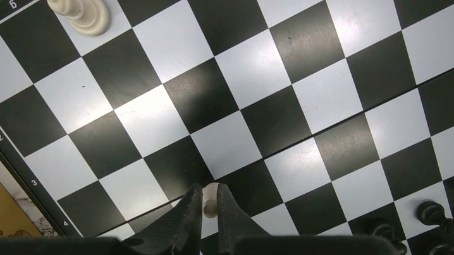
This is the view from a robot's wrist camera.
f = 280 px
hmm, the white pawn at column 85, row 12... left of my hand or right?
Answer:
left
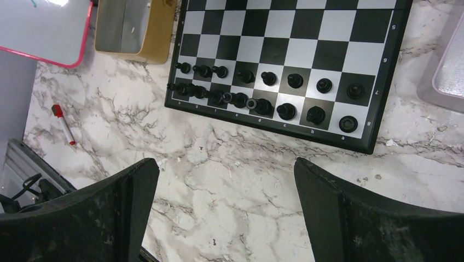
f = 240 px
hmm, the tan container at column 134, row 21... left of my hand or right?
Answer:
left
